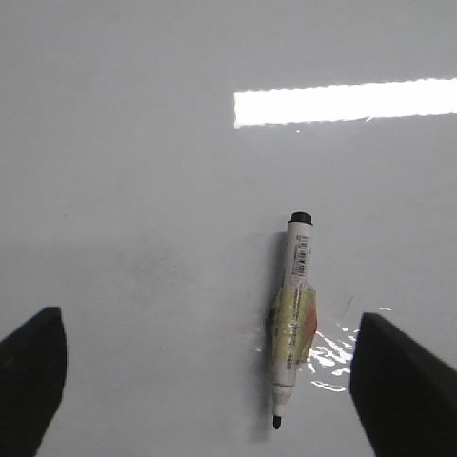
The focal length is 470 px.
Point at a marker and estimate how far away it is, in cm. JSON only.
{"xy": [294, 316], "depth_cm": 28.7}
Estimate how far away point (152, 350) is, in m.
0.30
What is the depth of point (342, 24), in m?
0.36
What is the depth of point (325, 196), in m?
0.33
